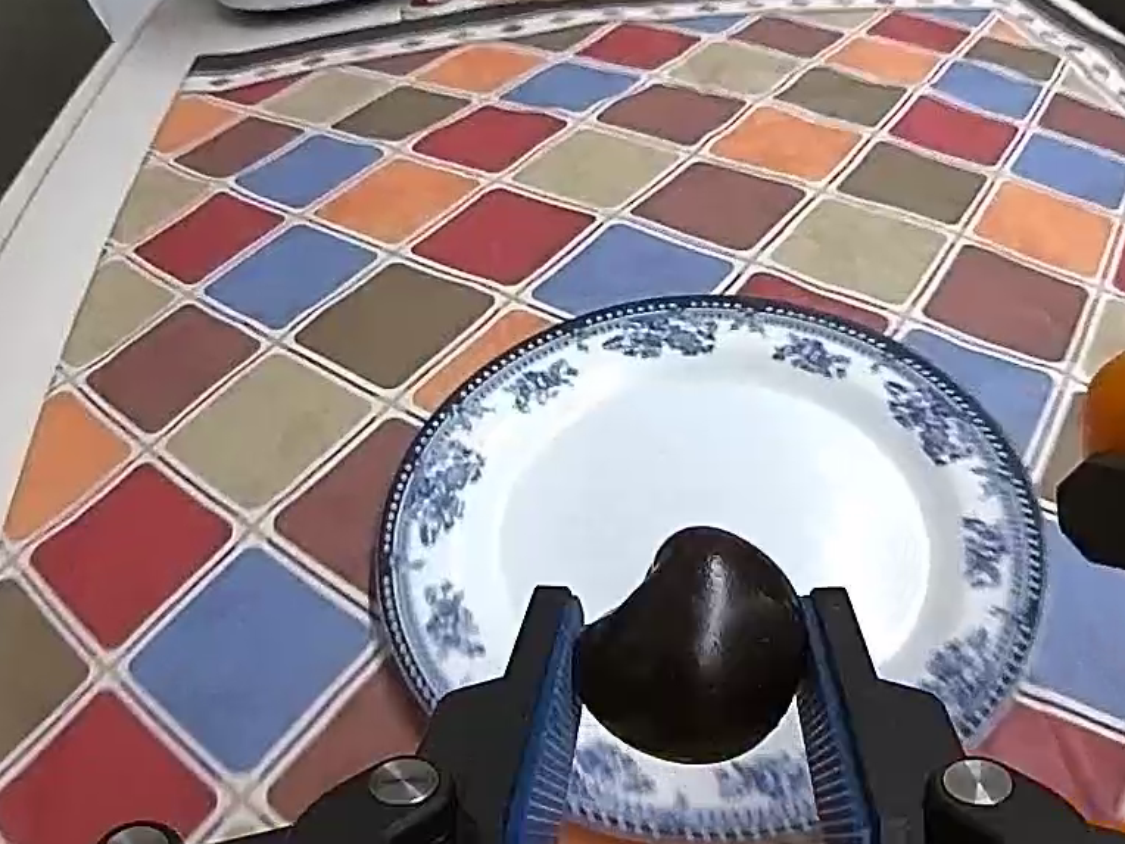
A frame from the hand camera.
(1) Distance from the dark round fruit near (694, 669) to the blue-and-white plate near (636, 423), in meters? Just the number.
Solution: 0.229
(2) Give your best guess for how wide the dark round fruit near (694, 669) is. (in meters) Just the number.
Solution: 0.029
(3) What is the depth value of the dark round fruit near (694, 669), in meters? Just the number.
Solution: 0.101
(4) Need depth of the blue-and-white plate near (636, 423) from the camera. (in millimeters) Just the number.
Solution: 329
